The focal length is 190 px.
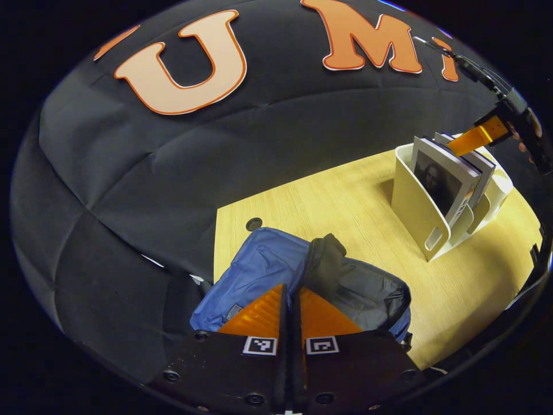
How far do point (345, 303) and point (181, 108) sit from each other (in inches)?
25.02

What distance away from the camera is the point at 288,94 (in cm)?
37.5

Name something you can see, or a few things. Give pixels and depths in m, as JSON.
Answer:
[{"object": "pale wooden bench", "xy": [353, 219], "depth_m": 0.477}, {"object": "schoolbag", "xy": [267, 271], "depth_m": 0.362}]

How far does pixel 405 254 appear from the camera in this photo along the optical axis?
1.148ft

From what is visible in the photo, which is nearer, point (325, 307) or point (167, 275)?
point (325, 307)

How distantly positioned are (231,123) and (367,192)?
45.9 cm

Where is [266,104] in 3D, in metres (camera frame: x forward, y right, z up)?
(0.396, -0.027, 0.293)

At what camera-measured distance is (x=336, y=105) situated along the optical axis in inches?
16.45

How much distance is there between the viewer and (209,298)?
32.5cm

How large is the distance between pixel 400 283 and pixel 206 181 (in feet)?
2.06

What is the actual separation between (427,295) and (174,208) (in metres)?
0.79

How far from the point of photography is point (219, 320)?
286mm

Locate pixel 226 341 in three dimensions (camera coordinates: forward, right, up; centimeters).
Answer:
(6.0, -2.4, -6.9)

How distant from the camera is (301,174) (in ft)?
2.13

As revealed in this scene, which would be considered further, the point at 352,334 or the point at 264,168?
the point at 264,168

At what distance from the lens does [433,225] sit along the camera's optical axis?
0.27m

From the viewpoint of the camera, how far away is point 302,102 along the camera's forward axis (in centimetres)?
40.2

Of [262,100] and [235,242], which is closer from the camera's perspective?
[262,100]
